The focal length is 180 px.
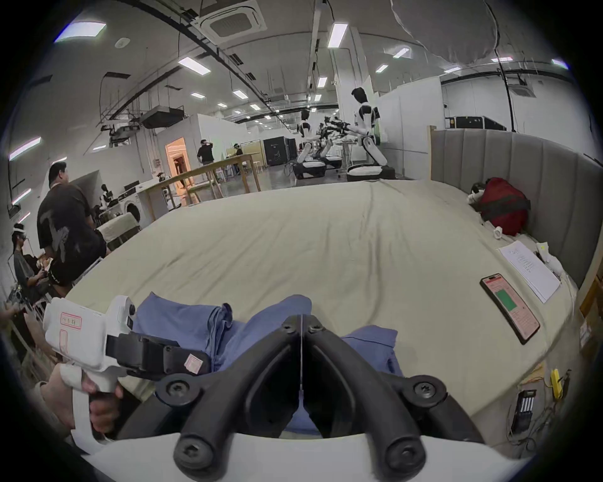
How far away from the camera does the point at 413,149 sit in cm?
233.2

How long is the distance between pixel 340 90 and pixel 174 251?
620.6 centimetres

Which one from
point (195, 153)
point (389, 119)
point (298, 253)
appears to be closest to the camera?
point (298, 253)

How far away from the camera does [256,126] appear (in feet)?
22.843

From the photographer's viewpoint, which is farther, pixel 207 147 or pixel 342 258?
pixel 207 147

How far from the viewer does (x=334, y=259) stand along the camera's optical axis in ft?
1.229

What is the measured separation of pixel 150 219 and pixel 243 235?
2540 mm

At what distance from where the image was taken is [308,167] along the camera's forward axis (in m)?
3.523

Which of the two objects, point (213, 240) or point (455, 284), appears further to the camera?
point (213, 240)

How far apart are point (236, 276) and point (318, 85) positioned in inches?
314.84

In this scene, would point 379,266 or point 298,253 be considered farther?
point 298,253

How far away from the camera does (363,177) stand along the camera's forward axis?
7.417 ft

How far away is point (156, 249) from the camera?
0.559 m

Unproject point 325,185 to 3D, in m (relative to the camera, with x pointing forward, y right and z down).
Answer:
(1.036, 0.146, -0.335)

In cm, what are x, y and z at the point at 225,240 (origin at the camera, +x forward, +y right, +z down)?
(53.1, -23.9, -0.3)

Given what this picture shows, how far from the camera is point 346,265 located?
0.348 metres

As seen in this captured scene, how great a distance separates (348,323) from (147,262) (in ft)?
2.188

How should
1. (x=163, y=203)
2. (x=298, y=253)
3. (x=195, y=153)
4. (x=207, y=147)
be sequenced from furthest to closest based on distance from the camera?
(x=195, y=153) → (x=207, y=147) → (x=163, y=203) → (x=298, y=253)

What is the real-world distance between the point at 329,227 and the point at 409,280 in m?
0.280

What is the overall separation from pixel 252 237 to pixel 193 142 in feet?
24.261

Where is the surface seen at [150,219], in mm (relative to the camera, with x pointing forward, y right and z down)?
(2012, -2236, -330)

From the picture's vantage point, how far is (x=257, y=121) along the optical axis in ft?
22.488

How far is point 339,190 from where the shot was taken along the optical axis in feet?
2.936
